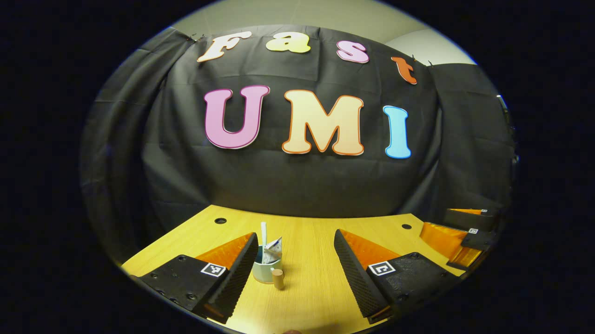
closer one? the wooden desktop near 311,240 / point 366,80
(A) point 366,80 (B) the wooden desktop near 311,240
B
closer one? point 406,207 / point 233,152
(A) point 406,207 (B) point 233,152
B
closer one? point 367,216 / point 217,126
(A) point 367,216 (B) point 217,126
B
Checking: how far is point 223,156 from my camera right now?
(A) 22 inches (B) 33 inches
A
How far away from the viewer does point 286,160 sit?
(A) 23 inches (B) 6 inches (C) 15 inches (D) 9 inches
A
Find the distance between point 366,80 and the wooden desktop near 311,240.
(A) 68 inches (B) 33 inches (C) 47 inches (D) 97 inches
B
